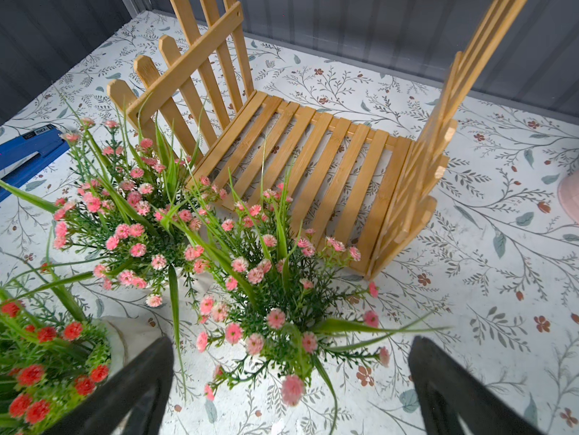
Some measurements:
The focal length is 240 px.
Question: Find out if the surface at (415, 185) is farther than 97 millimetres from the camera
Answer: Yes

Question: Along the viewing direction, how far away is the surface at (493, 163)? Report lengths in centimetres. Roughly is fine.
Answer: Approximately 37 centimetres

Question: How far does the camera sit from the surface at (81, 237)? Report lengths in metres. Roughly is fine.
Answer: Approximately 0.19 metres

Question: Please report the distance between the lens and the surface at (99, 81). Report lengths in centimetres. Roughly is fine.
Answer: Approximately 51 centimetres

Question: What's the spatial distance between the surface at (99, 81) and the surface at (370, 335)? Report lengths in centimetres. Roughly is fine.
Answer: Approximately 66 centimetres

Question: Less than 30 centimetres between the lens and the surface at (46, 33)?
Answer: No

